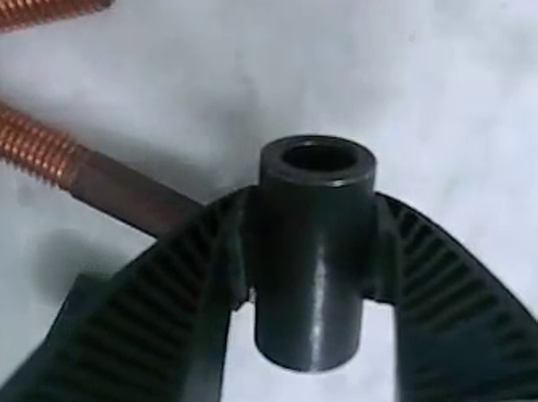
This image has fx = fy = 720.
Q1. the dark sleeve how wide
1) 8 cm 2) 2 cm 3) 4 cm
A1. 2) 2 cm

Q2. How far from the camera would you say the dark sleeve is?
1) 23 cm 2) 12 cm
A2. 2) 12 cm

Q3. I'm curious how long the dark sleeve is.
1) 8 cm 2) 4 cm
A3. 2) 4 cm

